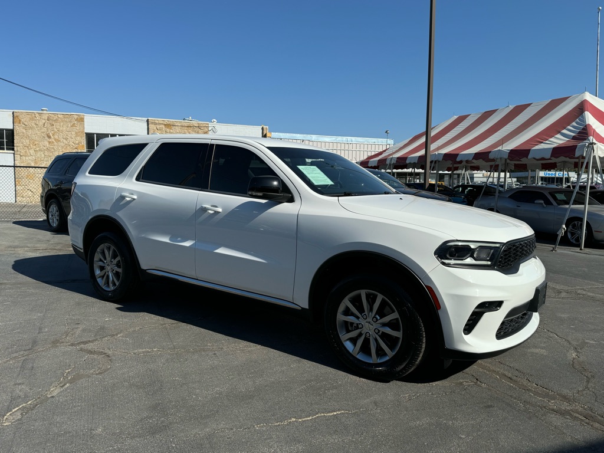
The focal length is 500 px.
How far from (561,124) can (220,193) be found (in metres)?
11.2

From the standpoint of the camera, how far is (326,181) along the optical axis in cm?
428

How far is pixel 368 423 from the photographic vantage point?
3.00 metres

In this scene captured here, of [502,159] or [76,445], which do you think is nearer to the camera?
[76,445]

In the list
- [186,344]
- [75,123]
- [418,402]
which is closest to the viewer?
[418,402]

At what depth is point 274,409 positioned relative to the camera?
3.16m

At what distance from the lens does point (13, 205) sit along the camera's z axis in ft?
83.3

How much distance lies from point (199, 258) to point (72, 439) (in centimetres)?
200

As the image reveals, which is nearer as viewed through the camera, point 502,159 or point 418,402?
point 418,402

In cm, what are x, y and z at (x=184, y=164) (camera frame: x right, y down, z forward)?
(-115, -60, 494)

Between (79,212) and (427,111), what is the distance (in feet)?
35.0

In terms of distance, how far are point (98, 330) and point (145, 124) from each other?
28586 millimetres

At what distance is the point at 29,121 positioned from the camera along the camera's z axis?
2933cm

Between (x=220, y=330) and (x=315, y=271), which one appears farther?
(x=220, y=330)

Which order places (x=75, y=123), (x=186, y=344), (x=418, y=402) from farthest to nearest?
(x=75, y=123), (x=186, y=344), (x=418, y=402)

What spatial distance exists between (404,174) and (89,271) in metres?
43.6

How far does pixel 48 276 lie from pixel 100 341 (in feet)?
9.98

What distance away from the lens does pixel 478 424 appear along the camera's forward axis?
302cm

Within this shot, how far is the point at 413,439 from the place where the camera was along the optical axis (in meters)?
2.84

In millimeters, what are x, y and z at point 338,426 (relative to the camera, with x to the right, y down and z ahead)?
(217, 1177, 2957)

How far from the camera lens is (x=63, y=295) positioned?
5.82m

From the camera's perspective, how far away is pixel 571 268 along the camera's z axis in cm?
848

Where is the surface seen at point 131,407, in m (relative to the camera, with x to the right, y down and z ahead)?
(-1.07, 1.13, 3.15)
